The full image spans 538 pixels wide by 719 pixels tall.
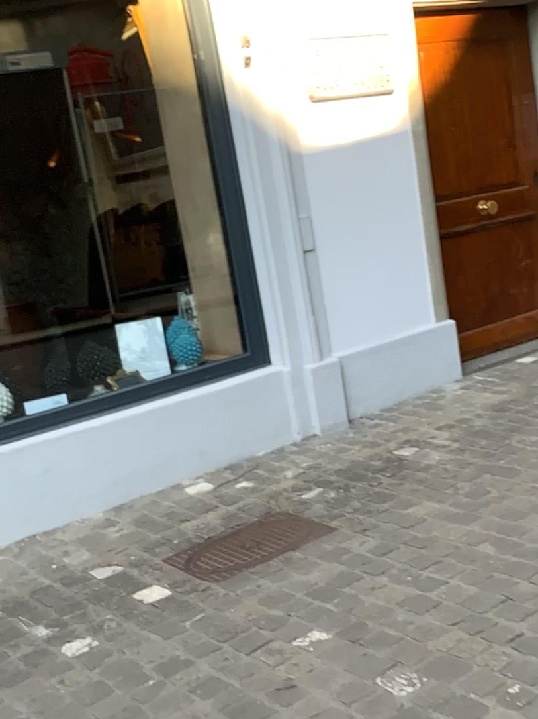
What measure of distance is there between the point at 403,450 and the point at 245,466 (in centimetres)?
69

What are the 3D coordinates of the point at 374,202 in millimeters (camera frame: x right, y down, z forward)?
(490, -731, 4917)

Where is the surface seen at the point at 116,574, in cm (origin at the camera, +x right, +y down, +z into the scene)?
(-50, 70, 348)

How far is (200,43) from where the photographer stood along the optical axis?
477 cm

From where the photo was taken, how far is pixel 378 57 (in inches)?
192

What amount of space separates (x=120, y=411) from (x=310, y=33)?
1.84 m

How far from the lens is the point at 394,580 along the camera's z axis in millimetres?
3099

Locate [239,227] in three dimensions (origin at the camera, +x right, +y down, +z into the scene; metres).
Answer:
(-0.13, -0.59, 4.72)

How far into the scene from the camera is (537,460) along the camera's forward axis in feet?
12.6

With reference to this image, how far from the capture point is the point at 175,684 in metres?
2.71

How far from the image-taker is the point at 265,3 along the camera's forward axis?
4.50 metres

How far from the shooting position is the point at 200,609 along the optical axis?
10.2ft

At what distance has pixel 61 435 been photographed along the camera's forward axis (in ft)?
13.6

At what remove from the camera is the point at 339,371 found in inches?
188
